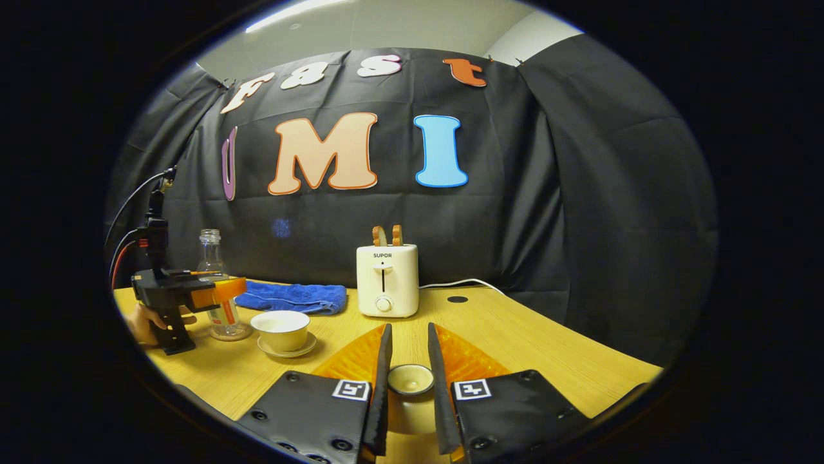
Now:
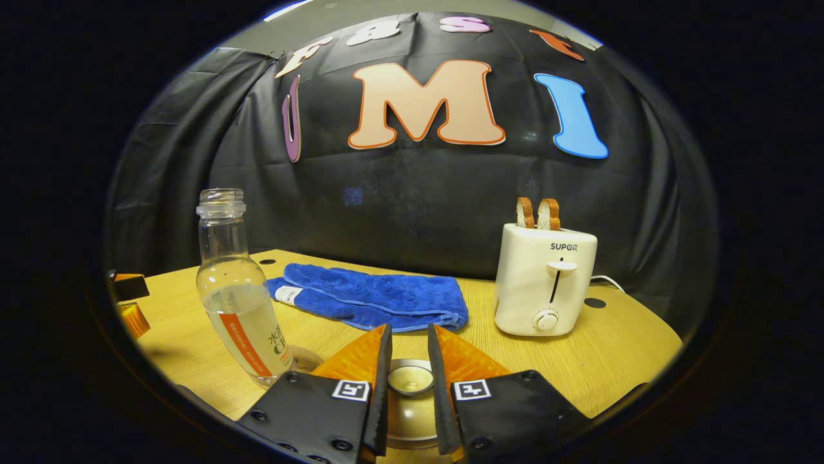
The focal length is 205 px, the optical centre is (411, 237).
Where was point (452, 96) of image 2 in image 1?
[342, 150]
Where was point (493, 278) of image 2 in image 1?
hidden
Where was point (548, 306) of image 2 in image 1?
[382, 294]
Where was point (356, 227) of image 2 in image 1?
[275, 253]
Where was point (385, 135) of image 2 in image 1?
[292, 184]
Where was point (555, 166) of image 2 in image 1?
[416, 198]
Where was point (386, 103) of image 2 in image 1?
[295, 157]
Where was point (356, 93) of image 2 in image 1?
[275, 146]
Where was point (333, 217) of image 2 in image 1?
[259, 245]
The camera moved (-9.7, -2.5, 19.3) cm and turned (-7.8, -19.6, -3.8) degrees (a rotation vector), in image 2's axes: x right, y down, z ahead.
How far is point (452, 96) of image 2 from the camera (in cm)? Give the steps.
Same point in image 1: (342, 150)
Lens distortion: too large to triangulate
Estimated depth ~ 36.4 cm
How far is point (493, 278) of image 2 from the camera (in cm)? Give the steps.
Same point in image 1: hidden, so can't triangulate
Estimated depth ~ 47.4 cm
